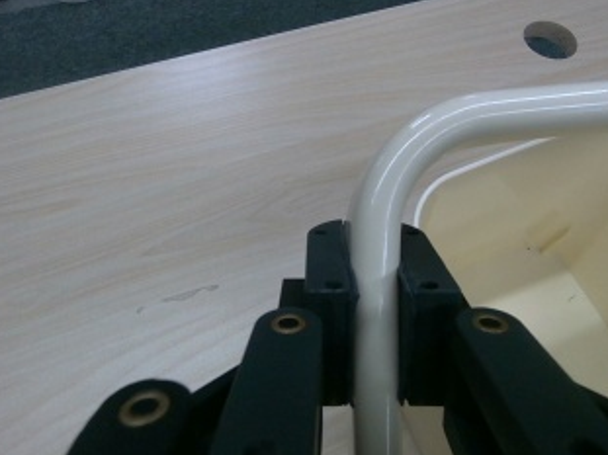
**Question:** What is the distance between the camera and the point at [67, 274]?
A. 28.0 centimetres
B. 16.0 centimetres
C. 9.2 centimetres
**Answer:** A

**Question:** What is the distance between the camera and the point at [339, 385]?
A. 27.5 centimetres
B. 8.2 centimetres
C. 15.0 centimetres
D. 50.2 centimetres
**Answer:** B

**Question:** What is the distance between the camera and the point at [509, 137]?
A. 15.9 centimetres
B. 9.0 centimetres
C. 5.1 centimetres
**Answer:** B

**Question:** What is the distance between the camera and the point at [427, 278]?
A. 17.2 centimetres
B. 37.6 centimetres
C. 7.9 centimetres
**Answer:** C

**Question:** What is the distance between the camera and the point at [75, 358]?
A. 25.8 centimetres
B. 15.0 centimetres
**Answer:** A

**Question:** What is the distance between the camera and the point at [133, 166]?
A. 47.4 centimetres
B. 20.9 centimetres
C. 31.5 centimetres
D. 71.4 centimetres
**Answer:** C

